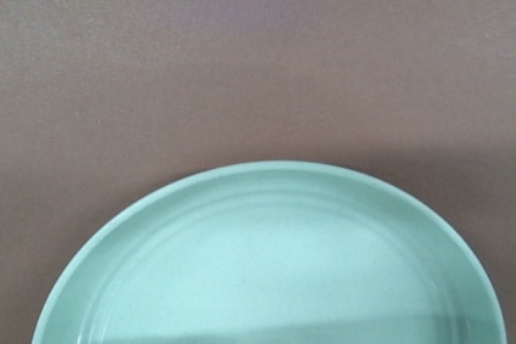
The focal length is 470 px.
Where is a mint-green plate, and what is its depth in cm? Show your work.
Position in the image: (245, 266)
Edges: (46, 302), (500, 317)
Span in pixels = √((500 − 46)² + (317 − 302)²) = 454 px
True span ≈ 18.2 cm
Distance from the camera = focal length × true span ÷ span in pixels = 470 × 18.2 ÷ 454 = 18.8 cm
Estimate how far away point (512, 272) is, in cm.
22.3
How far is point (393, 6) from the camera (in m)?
0.19
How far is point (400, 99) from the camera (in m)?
0.20
